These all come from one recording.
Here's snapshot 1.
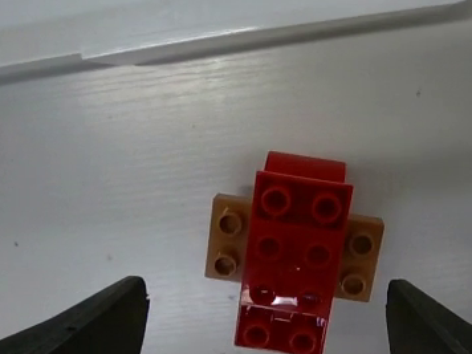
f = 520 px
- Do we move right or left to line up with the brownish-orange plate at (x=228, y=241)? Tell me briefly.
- Left for the brownish-orange plate at (x=228, y=241).
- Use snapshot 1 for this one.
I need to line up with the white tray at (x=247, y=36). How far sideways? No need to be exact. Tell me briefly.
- Looks like 1cm to the left.
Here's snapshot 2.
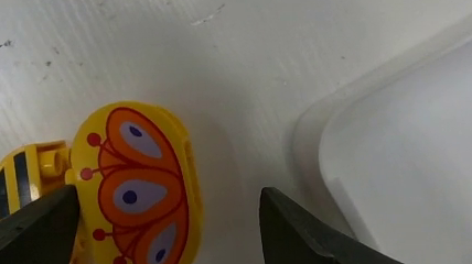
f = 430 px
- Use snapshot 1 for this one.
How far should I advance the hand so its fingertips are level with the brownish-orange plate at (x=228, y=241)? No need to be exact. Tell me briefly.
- Roughly 4cm.
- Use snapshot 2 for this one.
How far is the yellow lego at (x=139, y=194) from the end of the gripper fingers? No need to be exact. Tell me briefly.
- roughly 1cm
